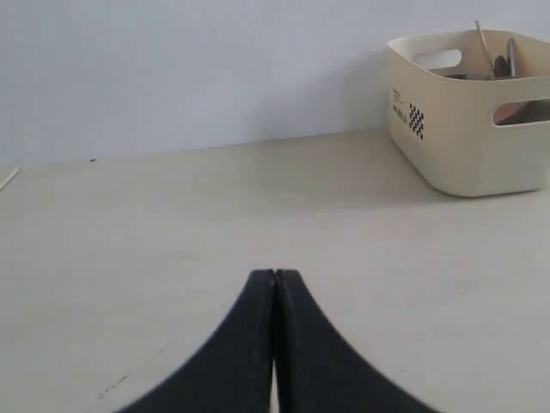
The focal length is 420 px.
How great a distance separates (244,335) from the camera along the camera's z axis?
82mm

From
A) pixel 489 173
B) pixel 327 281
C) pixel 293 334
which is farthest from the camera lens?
pixel 489 173

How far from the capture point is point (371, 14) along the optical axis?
611mm

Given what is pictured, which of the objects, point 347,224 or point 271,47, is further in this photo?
point 271,47

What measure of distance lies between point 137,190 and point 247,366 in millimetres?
555

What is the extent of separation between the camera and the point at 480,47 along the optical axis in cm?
62.5

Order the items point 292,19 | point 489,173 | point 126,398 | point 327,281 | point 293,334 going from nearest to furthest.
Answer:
point 293,334 < point 126,398 < point 327,281 < point 489,173 < point 292,19

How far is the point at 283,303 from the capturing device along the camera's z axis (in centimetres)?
9.5

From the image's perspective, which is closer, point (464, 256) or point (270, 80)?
point (464, 256)

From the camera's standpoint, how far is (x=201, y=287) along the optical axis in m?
0.410

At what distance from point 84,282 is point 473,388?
1.182ft

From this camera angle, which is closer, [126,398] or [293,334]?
[293,334]

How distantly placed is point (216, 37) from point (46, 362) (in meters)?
0.456

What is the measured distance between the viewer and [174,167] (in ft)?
2.122

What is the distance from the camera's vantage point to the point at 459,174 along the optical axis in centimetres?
48.1

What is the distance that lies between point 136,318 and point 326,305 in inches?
6.73

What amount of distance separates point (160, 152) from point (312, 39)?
301 millimetres

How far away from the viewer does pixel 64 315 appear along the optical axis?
0.396 metres

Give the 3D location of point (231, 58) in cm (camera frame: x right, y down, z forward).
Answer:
(-6.2, -19.0, 62.9)

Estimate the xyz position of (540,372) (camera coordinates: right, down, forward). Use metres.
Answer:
(0.188, 0.131, 0.300)

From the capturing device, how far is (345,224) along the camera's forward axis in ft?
1.562

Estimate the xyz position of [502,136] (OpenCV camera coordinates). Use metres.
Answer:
(0.240, -0.053, 0.448)

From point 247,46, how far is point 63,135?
323mm
